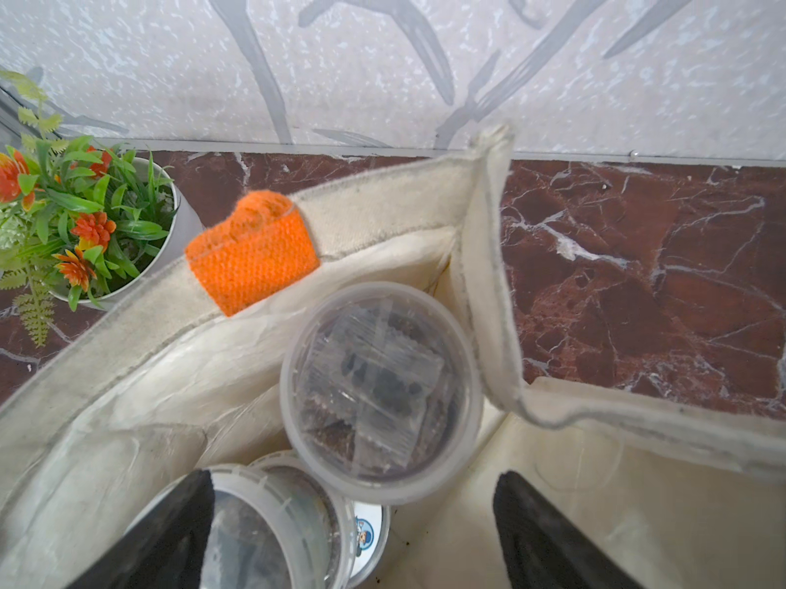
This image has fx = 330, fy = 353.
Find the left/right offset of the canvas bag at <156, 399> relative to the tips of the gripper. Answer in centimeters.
Left by 8.4cm
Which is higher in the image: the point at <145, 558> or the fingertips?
The fingertips
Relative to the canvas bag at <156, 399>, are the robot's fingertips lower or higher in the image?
Lower
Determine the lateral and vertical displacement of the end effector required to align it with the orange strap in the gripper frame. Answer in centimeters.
Left by 3.1cm and up by 5.3cm
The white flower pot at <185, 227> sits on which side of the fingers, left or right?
Left
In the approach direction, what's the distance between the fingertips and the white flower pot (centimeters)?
Approximately 21.6cm
